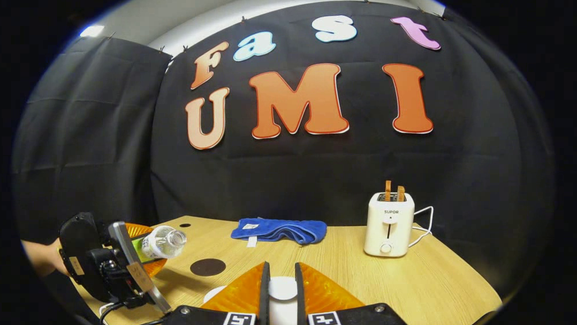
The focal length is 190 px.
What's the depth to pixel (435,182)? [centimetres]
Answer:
Around 46.9 centimetres.
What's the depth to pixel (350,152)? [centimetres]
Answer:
Around 58.9 centimetres.
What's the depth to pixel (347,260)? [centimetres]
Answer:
Around 38.1 centimetres.
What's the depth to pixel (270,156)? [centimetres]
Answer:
Around 69.5 centimetres.
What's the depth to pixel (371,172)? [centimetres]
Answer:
Around 56.9 centimetres.
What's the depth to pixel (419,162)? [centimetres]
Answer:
Around 49.2 centimetres.
